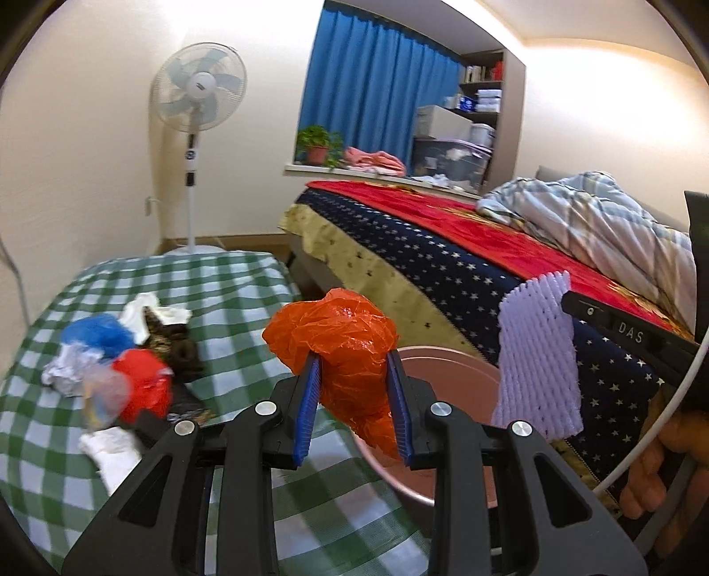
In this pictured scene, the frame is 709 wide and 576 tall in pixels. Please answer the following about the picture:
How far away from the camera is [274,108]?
4.048 feet

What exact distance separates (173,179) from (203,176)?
7.00 inches

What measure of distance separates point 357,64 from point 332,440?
8.607 ft

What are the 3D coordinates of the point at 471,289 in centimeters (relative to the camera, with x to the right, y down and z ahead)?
(17.7, 0.0, 38.7)

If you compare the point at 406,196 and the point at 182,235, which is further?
the point at 182,235

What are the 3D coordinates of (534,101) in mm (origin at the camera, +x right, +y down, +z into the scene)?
(1845, -1928, 1832)

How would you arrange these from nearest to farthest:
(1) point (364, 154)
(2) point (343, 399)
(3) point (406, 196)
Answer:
(2) point (343, 399)
(3) point (406, 196)
(1) point (364, 154)

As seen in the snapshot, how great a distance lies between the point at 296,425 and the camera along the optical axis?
73 millimetres

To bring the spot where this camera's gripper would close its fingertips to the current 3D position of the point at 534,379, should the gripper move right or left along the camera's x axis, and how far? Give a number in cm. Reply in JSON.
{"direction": "right", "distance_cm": 14.6}

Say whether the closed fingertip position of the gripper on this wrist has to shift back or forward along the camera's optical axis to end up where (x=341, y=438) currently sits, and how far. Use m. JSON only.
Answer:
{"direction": "forward", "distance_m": 0.078}

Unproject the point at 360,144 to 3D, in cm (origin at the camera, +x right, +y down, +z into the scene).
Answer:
(4.8, -126.3, 214.3)

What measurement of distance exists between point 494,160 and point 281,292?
2.52 meters

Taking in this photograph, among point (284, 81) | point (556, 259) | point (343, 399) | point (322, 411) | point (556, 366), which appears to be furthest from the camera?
point (284, 81)

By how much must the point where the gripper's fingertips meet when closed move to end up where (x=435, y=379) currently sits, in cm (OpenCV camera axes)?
(12.2, 10.1, 25.0)

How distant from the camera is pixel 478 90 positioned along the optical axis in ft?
6.66

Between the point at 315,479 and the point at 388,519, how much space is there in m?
0.06

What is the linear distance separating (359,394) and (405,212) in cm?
54.4

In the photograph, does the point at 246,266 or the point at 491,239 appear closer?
the point at 491,239

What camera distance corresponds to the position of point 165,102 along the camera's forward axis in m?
0.74

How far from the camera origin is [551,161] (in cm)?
188.0

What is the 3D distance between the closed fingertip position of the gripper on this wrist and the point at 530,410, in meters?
0.16

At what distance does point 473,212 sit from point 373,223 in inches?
24.03

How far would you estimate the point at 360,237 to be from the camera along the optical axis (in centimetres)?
65.9

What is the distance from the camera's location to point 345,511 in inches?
5.83

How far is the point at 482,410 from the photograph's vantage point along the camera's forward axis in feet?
1.14

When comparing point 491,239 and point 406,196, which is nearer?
point 491,239

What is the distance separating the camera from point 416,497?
0.17 m
